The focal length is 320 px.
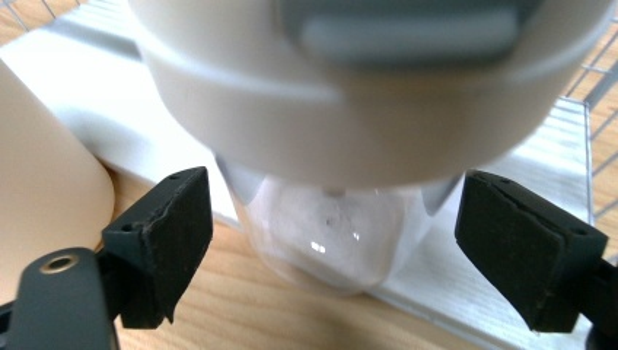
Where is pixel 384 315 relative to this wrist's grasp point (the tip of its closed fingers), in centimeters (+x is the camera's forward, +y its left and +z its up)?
(1.9, -2.3, -5.2)

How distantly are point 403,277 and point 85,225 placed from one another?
143 millimetres

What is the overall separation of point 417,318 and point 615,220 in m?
0.11

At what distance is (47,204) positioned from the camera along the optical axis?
0.13 m

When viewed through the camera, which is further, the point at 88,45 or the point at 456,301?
the point at 88,45

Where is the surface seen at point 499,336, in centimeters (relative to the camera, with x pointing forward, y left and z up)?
(11.2, -6.8, -5.7)

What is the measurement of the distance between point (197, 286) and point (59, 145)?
0.276ft

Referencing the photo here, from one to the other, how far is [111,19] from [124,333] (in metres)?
0.25

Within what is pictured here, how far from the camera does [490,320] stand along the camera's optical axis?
115mm

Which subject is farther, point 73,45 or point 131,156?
point 73,45

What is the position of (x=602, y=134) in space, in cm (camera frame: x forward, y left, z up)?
(17.8, -16.6, 2.3)

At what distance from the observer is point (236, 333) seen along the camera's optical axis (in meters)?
0.13

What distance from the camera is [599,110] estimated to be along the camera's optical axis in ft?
0.61

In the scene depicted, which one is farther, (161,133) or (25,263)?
(161,133)

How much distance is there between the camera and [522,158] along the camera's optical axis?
15.9 cm

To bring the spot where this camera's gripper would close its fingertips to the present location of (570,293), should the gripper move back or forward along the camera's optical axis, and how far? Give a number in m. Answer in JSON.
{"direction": "back", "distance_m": 0.047}

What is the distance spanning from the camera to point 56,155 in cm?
13.0

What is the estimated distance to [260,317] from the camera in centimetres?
13.3

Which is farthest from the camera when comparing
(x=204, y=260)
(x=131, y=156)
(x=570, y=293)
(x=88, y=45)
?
(x=88, y=45)

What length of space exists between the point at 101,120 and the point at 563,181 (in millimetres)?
250

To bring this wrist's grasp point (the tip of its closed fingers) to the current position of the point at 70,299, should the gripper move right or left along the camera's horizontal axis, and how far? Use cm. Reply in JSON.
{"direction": "left", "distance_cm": 4.8}

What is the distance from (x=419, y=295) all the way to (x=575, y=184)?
0.321ft

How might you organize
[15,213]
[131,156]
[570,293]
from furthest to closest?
1. [131,156]
2. [15,213]
3. [570,293]

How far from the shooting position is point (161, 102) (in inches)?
7.62

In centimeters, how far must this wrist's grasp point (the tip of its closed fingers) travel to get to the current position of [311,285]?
5.1

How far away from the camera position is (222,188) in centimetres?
15.4

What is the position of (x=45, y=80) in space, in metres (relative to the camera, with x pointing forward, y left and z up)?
(0.213, 0.178, 0.063)
